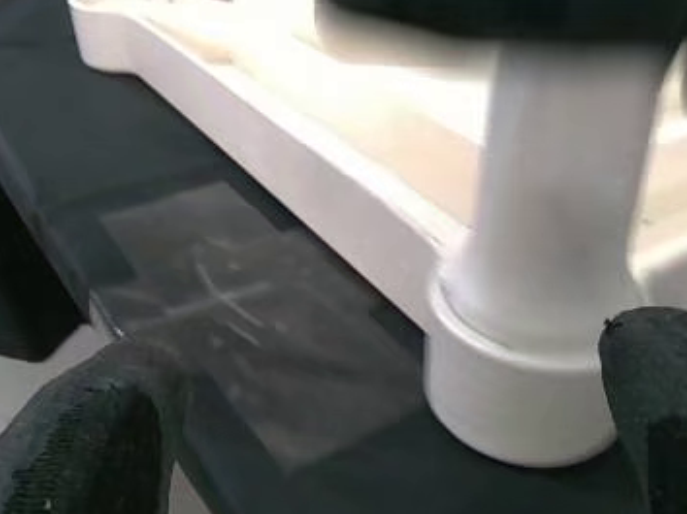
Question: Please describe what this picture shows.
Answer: The picture shows a close view of a white frame with a rounded corner and an upright white post, resting on a dark surface that bears a scuffed, semi-transparent patch, with dark gripper fingers at the lower edges.

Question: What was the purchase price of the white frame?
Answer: The price of the white frame cannot be determined from the photo.

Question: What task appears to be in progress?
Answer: The gripper appears to be assembling a white piece of furniture by fitting a post at its corner.

Question: How far is the surface at (61, 225) from me, looking through this camera? Use a full sentence.
Answer: The estimated depth of the surface at (61, 225) from the camera is 0.330m.

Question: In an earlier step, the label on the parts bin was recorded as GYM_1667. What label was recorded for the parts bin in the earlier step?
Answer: The label recorded for the parts bin was GYM_1667.

